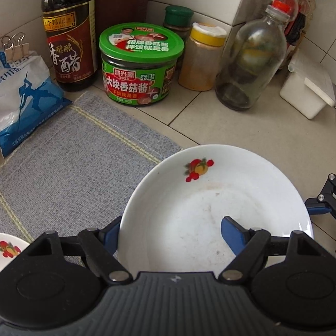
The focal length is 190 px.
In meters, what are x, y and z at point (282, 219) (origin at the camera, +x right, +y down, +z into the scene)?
(0.111, 0.050, 0.160)

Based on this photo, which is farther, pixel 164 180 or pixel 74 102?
pixel 74 102

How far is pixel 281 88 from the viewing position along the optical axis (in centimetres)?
34.2

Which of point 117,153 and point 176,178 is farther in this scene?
point 117,153

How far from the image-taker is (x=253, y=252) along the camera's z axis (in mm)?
71

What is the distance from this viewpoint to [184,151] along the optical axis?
0.521 feet

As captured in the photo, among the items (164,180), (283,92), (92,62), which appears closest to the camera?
(164,180)

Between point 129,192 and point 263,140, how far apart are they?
192mm

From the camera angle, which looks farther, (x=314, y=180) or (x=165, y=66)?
(x=314, y=180)

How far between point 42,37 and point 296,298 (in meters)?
0.321

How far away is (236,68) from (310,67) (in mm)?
249

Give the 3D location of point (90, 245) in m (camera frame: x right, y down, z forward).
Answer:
(-0.036, 0.035, 0.079)

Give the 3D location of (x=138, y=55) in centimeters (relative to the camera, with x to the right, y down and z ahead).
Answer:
(-3.2, -11.6, 17.4)

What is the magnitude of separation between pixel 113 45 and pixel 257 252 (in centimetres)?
22.4

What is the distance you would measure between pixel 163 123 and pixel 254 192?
0.436 ft

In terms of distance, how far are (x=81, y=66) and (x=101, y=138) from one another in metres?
0.108

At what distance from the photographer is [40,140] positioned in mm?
194

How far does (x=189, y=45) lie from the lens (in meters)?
0.223

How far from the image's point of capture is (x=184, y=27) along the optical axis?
0.222 metres

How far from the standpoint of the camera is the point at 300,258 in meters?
0.057

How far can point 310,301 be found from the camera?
0.116 feet

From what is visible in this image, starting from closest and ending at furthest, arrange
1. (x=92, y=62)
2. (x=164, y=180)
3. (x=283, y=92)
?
(x=164, y=180), (x=92, y=62), (x=283, y=92)

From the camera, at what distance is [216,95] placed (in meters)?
0.274
